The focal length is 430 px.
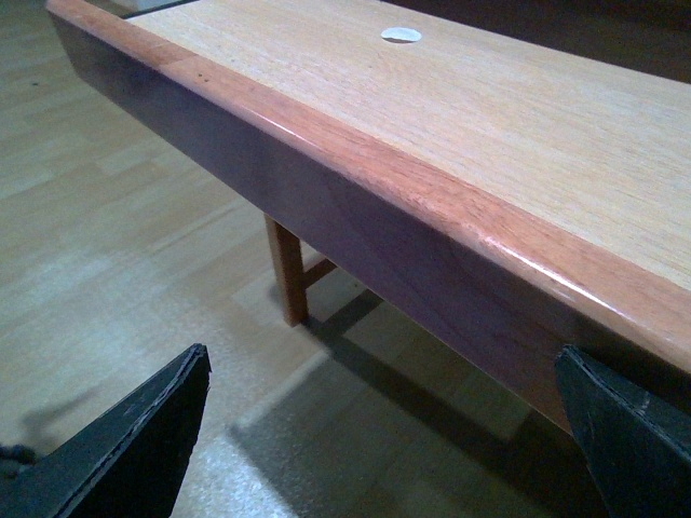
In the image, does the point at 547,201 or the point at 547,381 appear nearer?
the point at 547,381

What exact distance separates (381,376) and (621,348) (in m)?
0.840

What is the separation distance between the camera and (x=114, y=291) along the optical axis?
42.01 inches

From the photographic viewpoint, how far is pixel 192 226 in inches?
48.91

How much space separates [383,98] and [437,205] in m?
0.119

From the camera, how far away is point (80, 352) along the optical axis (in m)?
0.943

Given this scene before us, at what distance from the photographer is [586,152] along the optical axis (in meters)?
0.178

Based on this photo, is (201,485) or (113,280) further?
(113,280)

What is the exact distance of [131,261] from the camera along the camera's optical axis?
114.0 cm

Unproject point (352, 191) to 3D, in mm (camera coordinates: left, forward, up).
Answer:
(-2, 130, 22)

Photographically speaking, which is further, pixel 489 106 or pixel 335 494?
pixel 335 494

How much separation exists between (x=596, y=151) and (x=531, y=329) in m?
0.113

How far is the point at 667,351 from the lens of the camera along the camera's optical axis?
8.5cm

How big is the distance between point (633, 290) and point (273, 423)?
821 mm

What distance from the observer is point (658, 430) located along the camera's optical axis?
72mm

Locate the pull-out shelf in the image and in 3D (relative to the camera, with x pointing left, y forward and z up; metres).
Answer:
(432, 194), at (-0.024, 0.117, 0.019)

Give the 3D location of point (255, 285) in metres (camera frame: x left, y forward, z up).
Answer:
(0.227, 1.078, -0.053)

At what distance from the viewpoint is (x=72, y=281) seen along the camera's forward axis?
3.590 ft
